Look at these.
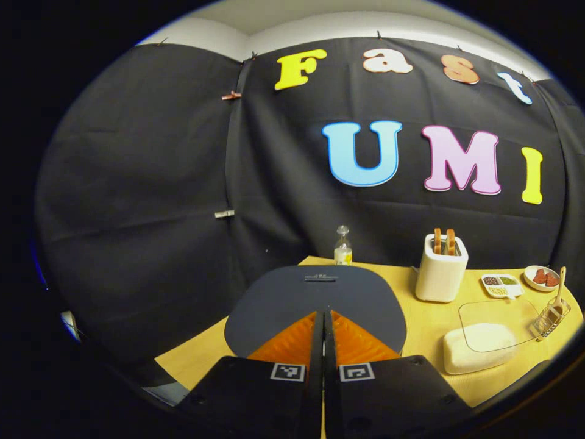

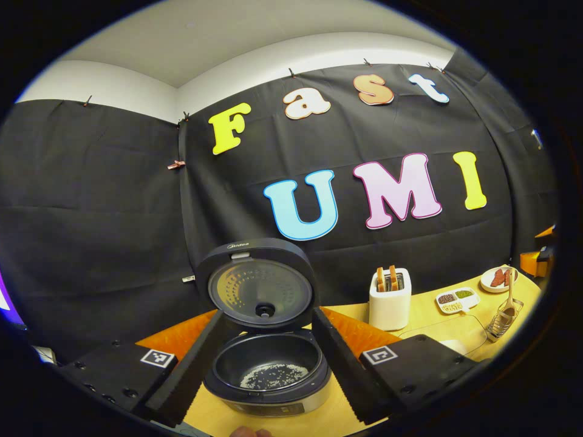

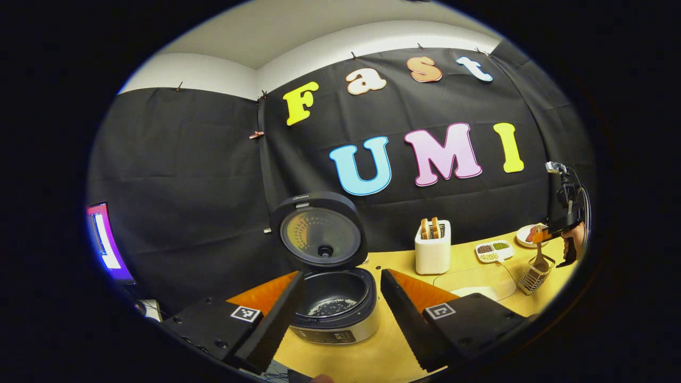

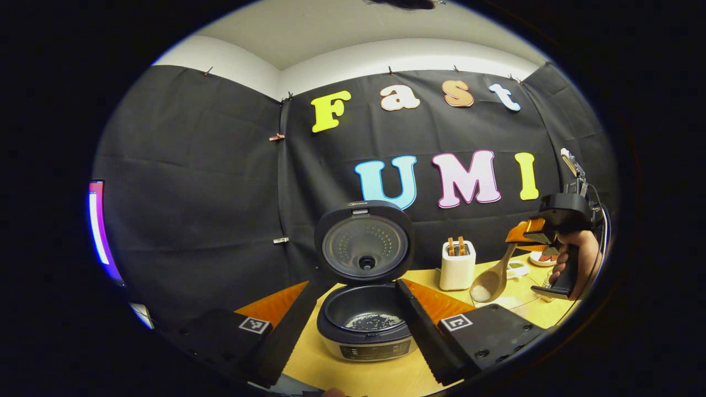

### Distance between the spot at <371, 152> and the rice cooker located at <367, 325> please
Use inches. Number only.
35.3

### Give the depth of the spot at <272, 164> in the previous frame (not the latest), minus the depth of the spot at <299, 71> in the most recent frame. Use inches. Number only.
-6.8

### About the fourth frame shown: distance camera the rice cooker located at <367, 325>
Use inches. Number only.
13.9

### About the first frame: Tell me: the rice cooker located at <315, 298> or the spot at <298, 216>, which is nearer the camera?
rice cooker located at <315, 298>

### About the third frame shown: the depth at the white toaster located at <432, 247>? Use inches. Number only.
19.0

